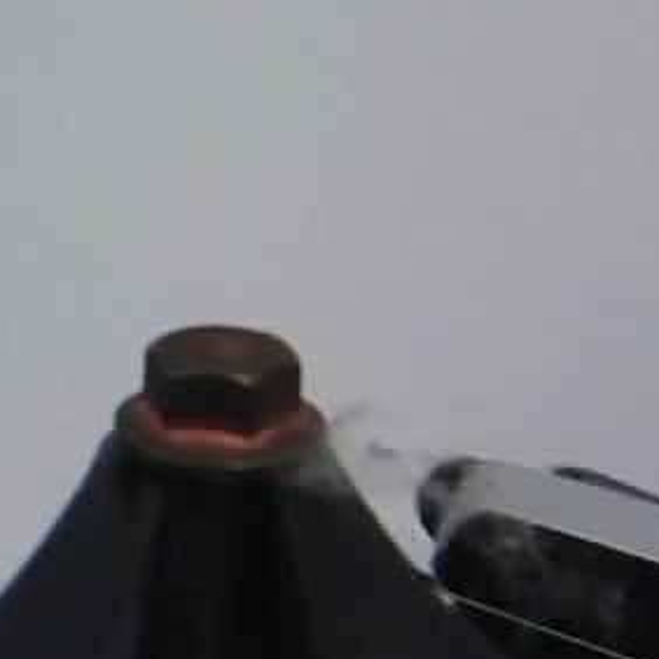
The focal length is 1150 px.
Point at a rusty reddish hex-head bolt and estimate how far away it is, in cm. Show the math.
Pixel: (225, 377)
Opposite edges: (136, 396), (300, 396)
Apparent size = 300 − 136 = 164 px
Actual size ≈ 1.5 cm
Distance from the camera = focal length × actual size / apparent size = 1150 × 1.5 / 164 = 10.5 cm
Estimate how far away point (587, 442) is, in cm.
60.3
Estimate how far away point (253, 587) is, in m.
0.105
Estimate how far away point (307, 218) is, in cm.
61.2
